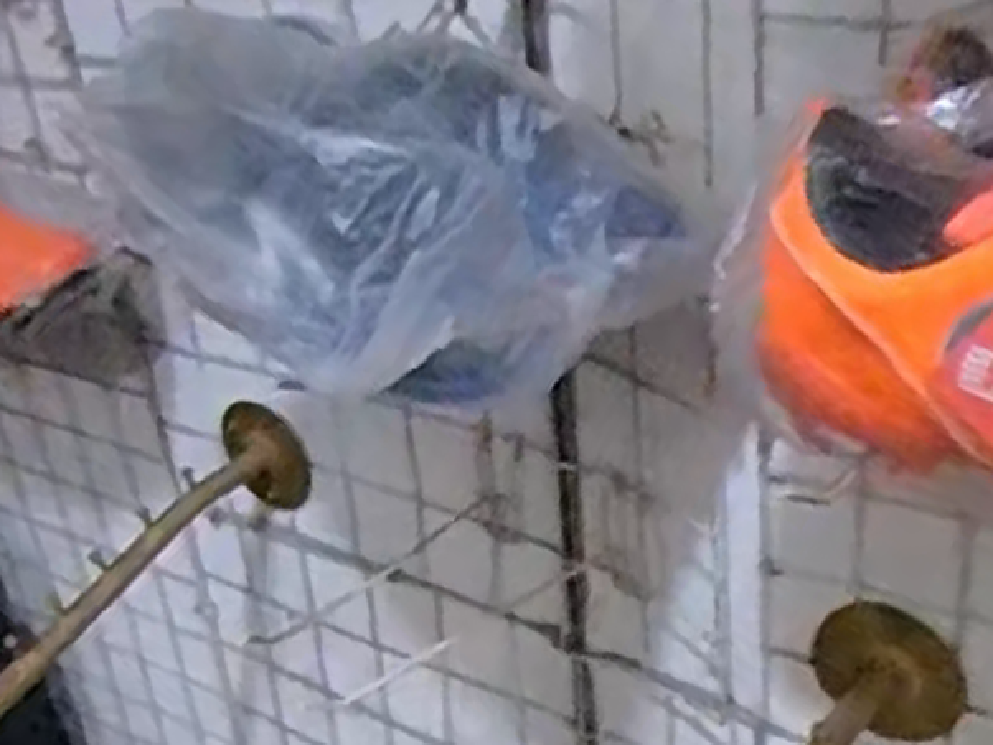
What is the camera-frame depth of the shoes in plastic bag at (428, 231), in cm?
45.2
